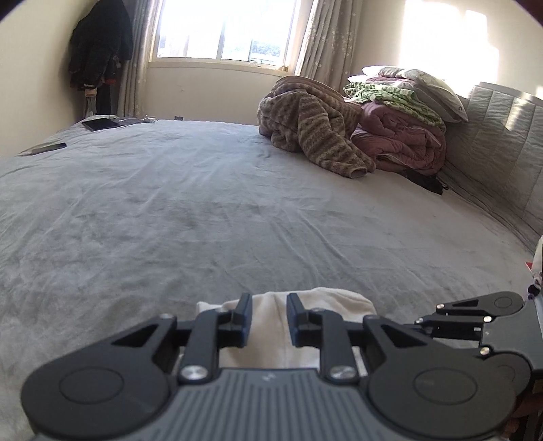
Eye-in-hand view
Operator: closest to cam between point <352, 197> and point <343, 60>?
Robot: Looks like point <352, 197>.
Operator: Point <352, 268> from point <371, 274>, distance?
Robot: About 0.029 metres apart.
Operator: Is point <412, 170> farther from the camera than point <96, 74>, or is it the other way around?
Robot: I think point <96, 74>.
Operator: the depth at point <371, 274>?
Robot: Close to 0.343 metres.
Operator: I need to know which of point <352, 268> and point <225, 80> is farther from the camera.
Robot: Point <225, 80> is the farther one.
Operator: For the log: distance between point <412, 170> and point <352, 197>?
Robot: Looks like 0.650 metres.
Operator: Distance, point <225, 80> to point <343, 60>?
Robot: Just about 1.232 metres.
